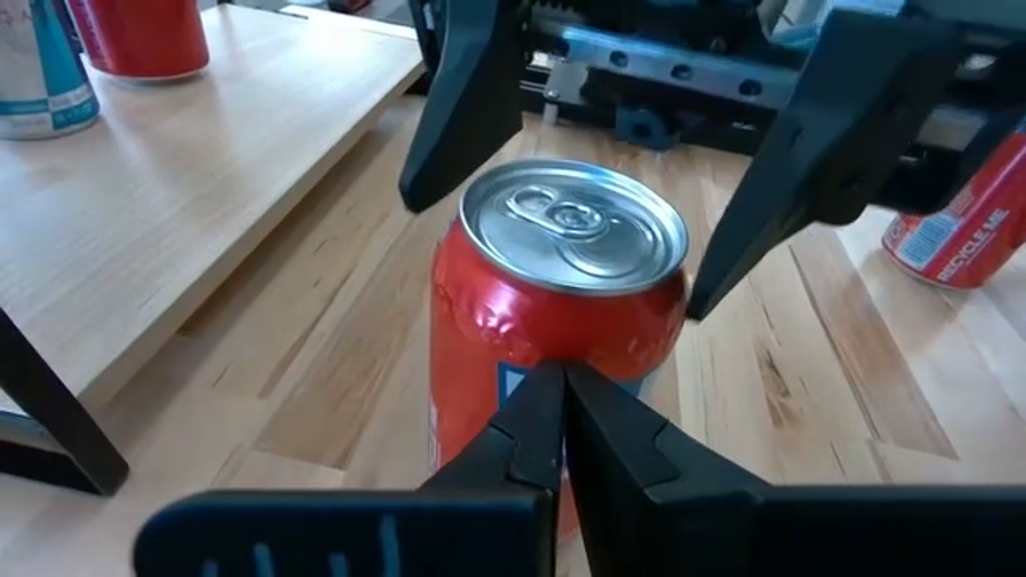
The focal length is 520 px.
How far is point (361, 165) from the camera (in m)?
0.365
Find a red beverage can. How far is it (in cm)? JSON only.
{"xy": [561, 286], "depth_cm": 10.4}
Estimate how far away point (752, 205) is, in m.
0.118
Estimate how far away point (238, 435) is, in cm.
20.0
